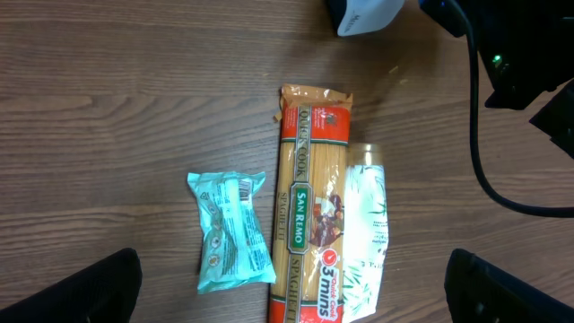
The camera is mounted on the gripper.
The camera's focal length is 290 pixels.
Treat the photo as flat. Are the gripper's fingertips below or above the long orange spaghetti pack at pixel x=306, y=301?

The gripper's fingertips appear above the long orange spaghetti pack at pixel x=306, y=301 in the photo.

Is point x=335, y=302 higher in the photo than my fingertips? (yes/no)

No.

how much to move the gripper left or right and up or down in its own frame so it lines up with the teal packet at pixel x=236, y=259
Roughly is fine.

To center the teal packet at pixel x=236, y=259 on the tool axis, the gripper moves 0.05m to the left and 0.16m down.

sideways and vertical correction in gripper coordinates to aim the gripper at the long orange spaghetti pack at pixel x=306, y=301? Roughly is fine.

To line the gripper up with the long orange spaghetti pack at pixel x=306, y=301 in its own frame, it should move 0.02m to the right and 0.20m down.

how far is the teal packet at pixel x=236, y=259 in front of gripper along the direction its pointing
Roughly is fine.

I'd say 0.16m.

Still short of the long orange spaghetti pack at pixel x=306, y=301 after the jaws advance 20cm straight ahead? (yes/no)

no

